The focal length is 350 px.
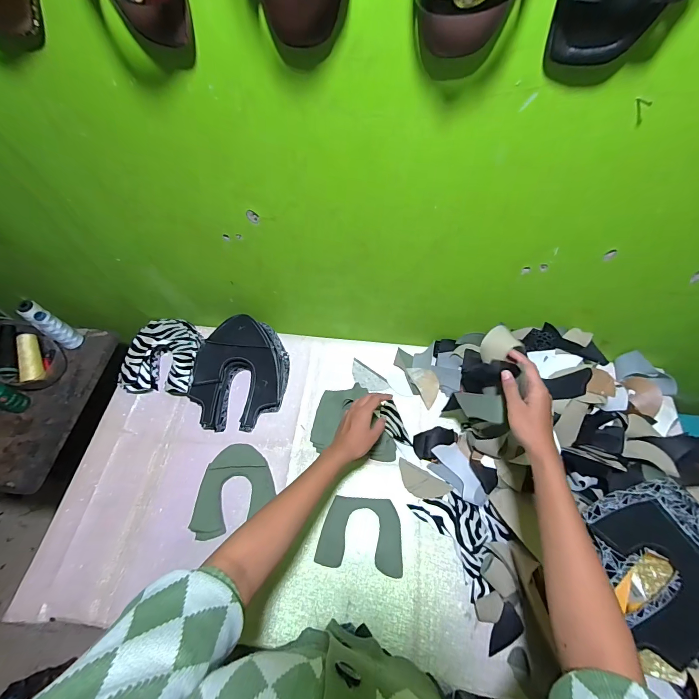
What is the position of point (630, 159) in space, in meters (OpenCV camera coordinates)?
(0.338, -0.228, 0.429)

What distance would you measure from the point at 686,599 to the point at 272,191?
0.816m

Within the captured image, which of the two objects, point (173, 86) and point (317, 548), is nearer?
point (173, 86)

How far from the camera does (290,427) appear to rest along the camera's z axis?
741mm

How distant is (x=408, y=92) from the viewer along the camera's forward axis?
396mm

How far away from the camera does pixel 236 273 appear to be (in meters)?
0.707

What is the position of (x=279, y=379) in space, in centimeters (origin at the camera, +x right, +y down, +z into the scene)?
(-15.1, 6.7, 75.2)

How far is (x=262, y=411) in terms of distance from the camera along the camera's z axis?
75.0cm

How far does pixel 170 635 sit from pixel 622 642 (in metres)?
0.396

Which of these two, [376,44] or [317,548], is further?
[317,548]

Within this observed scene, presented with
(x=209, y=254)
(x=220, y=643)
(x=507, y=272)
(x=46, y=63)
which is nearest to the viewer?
(x=220, y=643)

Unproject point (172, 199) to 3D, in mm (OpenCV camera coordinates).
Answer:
(-293, -248, 586)

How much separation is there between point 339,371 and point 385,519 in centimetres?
32.9

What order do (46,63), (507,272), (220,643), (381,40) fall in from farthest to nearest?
(507,272) → (46,63) → (381,40) → (220,643)

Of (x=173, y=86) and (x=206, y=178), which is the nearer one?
(x=173, y=86)

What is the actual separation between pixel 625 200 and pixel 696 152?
0.075 m

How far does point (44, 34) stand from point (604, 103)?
0.624 metres

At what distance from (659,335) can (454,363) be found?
0.416m

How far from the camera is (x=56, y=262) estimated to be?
0.763 meters

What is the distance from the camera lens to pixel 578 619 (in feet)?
1.098

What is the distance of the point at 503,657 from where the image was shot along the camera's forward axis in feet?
1.761

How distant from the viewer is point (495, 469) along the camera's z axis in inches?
25.08

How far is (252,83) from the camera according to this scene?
1.344 ft
